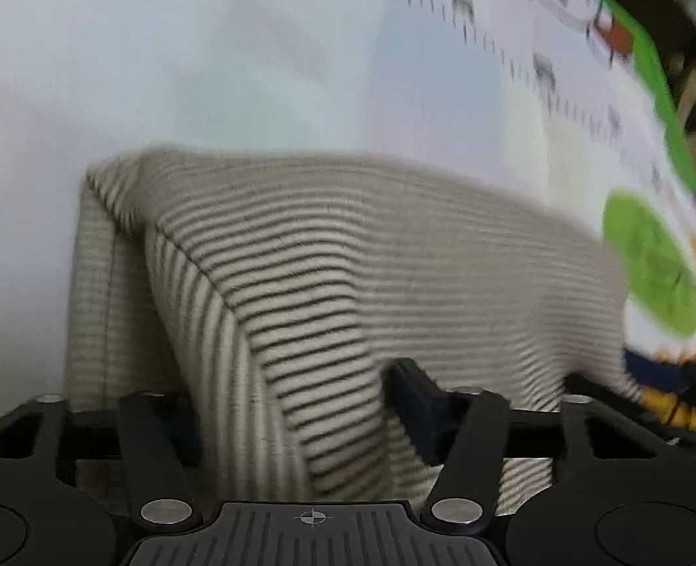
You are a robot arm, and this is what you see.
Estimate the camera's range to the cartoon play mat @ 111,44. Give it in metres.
It's 0.17 metres away.
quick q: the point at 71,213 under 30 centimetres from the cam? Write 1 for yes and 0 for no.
1
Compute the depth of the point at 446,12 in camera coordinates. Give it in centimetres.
Roughly 31 centimetres.
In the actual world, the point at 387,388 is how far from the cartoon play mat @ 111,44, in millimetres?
Approximately 175 millimetres.
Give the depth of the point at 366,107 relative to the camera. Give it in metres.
Estimated at 0.24 metres.
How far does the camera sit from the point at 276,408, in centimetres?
It's roughly 12 centimetres from the lens.
